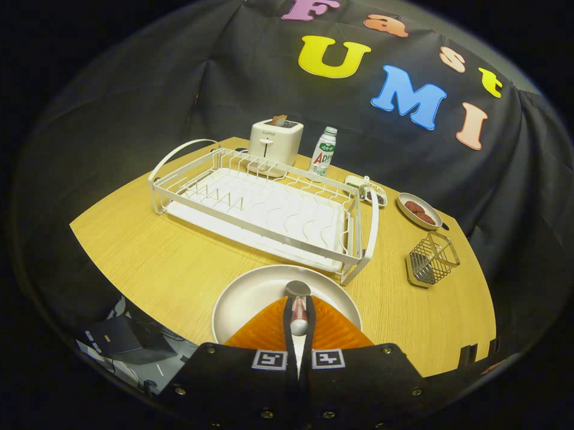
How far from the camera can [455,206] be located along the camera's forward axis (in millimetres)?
754

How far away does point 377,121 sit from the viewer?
70.3 cm

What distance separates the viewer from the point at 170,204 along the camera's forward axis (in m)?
0.364

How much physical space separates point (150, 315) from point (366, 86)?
3.441 feet

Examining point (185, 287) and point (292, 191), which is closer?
point (185, 287)

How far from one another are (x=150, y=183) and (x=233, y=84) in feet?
2.636

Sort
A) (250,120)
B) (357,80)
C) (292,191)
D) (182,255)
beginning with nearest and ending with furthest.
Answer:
(182,255) < (292,191) < (357,80) < (250,120)

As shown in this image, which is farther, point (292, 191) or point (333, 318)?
point (292, 191)

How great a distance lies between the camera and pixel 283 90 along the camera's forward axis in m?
0.727

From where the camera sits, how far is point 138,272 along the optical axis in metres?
0.229

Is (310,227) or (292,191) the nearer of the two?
(310,227)

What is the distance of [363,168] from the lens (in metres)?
0.843

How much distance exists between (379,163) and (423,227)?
423mm

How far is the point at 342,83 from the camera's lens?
0.647 metres

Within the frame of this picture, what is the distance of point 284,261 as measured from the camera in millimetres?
319

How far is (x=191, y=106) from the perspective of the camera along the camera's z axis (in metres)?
0.725

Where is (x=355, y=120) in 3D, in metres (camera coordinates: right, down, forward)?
(0.290, -0.481, 0.734)

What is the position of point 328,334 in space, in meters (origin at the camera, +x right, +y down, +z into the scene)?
(0.021, 0.072, 0.084)

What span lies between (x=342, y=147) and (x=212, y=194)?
0.648 m

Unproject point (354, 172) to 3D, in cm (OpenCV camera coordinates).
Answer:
(31.5, -23.4, 86.5)

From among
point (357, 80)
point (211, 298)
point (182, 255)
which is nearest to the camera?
point (211, 298)

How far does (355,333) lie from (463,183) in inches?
42.41

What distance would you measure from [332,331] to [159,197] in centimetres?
42.7
